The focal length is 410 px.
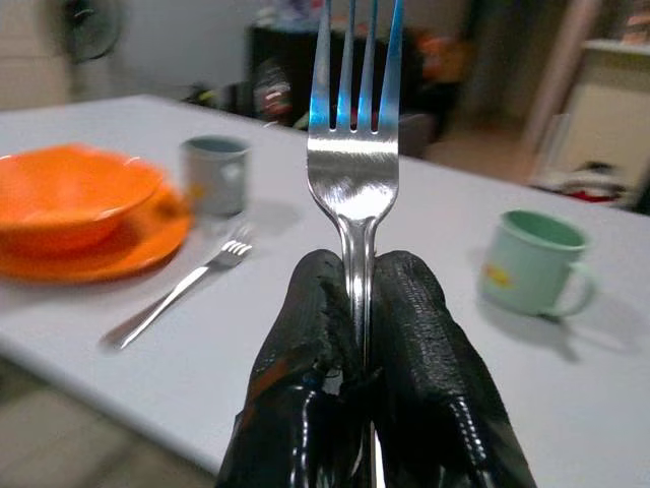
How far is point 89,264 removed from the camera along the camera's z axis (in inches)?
15.03

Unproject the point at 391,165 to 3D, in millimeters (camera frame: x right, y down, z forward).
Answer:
(19, -21, 118)

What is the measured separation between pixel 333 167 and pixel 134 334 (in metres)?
0.281

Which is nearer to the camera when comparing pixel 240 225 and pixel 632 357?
pixel 632 357

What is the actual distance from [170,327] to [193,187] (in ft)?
0.639

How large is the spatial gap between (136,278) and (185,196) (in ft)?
0.478

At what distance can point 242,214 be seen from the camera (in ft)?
1.715

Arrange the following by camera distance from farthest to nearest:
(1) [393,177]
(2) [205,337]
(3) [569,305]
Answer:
(3) [569,305] > (2) [205,337] > (1) [393,177]

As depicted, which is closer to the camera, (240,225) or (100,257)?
(100,257)

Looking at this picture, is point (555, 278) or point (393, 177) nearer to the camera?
point (393, 177)

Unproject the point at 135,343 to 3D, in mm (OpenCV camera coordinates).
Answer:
(-149, 81, 323)

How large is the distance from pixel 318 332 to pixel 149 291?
0.352 m

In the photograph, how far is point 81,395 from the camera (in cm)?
28.3

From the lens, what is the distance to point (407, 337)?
65 millimetres

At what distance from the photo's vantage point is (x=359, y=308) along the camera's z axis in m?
0.085

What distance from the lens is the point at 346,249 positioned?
10.2cm

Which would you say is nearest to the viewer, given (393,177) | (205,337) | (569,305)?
(393,177)

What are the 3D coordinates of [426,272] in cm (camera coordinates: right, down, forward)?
(2.0, 0.7, 8.3)

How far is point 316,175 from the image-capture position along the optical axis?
0.365ft

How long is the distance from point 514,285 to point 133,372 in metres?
0.337

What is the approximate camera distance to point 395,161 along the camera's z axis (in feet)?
0.390

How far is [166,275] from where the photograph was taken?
15.69 inches
